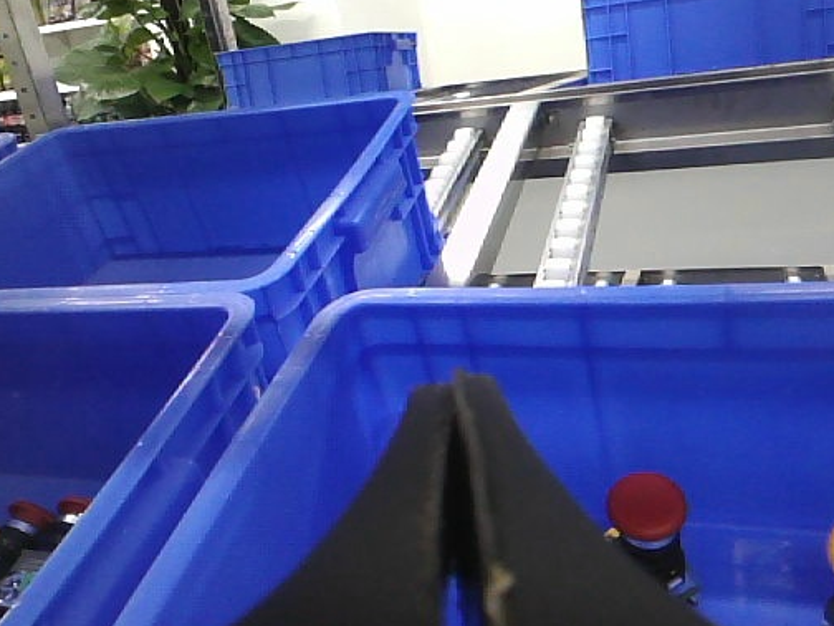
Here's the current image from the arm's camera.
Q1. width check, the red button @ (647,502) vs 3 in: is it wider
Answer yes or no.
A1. no

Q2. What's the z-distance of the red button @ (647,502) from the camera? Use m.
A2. 0.401 m

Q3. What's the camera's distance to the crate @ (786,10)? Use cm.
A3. 131.4 cm

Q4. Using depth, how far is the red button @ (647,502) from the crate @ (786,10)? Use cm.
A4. 112.4 cm

